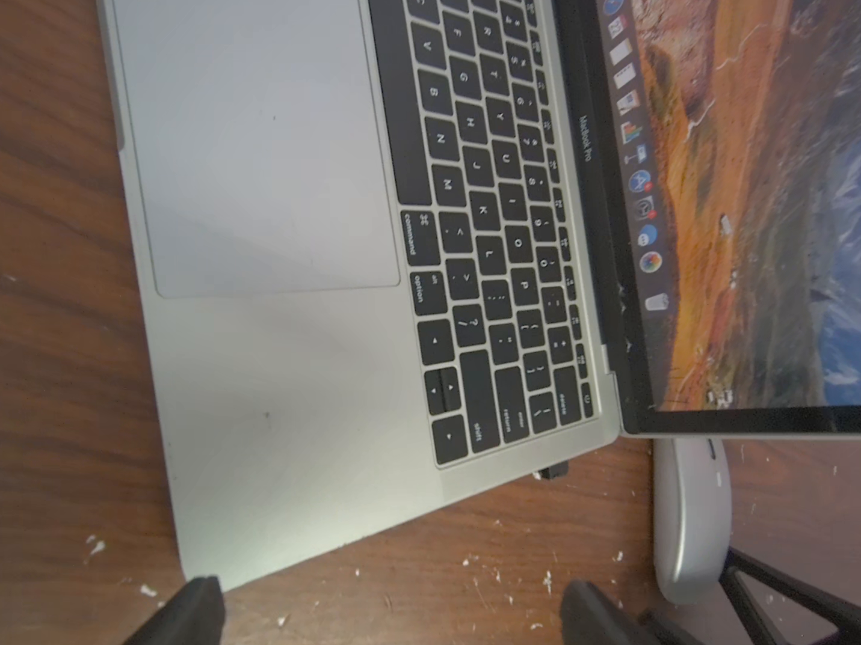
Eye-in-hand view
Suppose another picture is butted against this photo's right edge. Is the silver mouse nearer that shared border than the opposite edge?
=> yes
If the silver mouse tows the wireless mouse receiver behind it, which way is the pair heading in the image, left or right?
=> right
